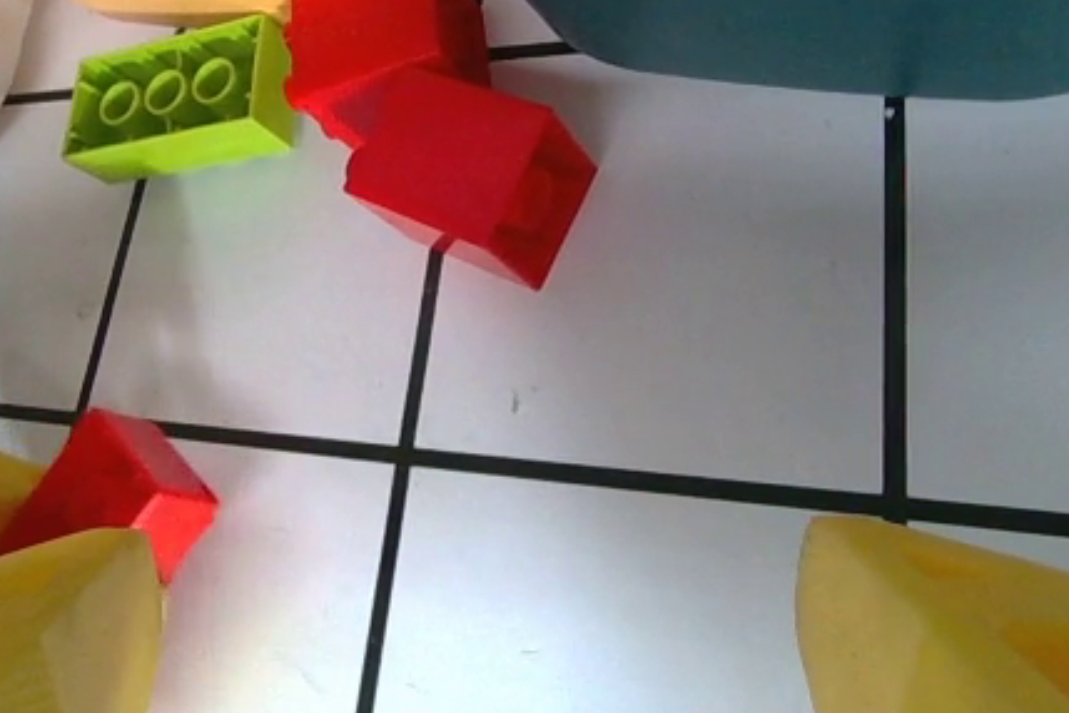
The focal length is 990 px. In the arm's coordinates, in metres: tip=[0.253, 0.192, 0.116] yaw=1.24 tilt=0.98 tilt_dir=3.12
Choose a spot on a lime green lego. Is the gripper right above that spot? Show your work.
Lime green lego: pixel (183, 98)
Spot straight below the gripper: (715, 629)
Error right in the picture ≈ -0.117 m
Error up in the picture ≈ 0.132 m
Picture right, in the arm's axes = (cos(yaw), sin(yaw)) = (cos(1.24), sin(1.24)) = (0.325, 0.946)
Picture up, in the arm's axes = (-sin(yaw), cos(yaw)) = (-0.946, 0.325)
Move = error right × picture right + error up × picture up = -0.117 × (0.325, 0.946) + 0.132 × (-0.946, 0.325) = (-0.163, -0.068) m
Target = tip + move = (0.253, 0.192) + (-0.163, -0.068) = (0.090, 0.124) m
Length of the move = √((-0.163)² + (-0.068)²) = 0.177 m
Lined up (within 0.02 m)? 0.177 ≥ 0.02, so no
